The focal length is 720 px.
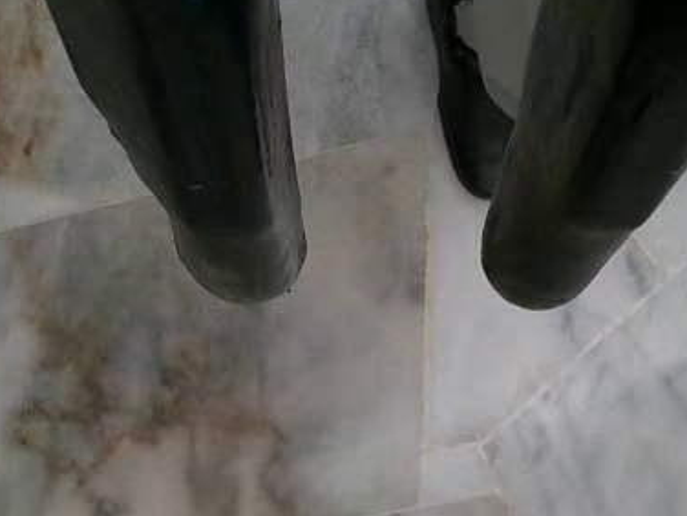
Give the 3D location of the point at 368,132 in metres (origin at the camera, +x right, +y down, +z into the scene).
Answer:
(0.021, -0.103, 0.618)

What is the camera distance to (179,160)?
6.9 cm

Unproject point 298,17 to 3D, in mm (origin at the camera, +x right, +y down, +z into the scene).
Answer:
(-36, -198, 623)

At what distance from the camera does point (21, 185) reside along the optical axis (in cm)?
64.3

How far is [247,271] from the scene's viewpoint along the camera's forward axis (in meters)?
0.092

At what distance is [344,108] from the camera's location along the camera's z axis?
619 mm

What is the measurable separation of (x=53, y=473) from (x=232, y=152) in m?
0.650

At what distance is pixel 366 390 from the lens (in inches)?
24.29

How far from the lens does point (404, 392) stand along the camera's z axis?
614 millimetres

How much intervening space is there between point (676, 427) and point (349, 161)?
0.364m

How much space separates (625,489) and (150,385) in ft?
1.395

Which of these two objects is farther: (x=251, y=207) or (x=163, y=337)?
(x=163, y=337)

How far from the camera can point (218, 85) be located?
0.063 m

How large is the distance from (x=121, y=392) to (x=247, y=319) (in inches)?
5.08

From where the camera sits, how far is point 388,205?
61.6 cm

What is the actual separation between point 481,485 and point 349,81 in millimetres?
363

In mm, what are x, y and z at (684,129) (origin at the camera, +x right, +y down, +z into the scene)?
(30, -11, 62)

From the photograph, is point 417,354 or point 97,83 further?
point 417,354

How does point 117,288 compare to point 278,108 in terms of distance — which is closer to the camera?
point 278,108

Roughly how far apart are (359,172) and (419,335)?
14.7cm

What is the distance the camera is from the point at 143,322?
63.4 cm
